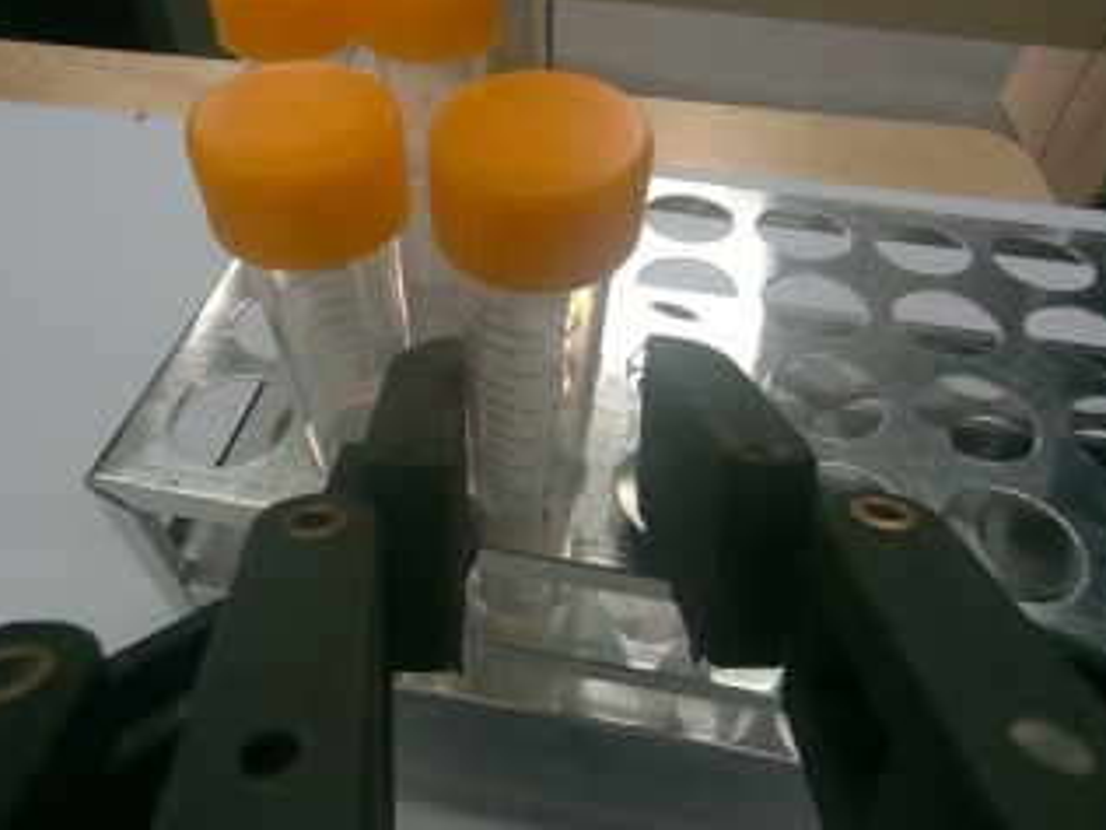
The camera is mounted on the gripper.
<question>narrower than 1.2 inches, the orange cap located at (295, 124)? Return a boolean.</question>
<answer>True</answer>
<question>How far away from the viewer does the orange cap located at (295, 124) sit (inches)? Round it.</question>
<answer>~3 inches</answer>
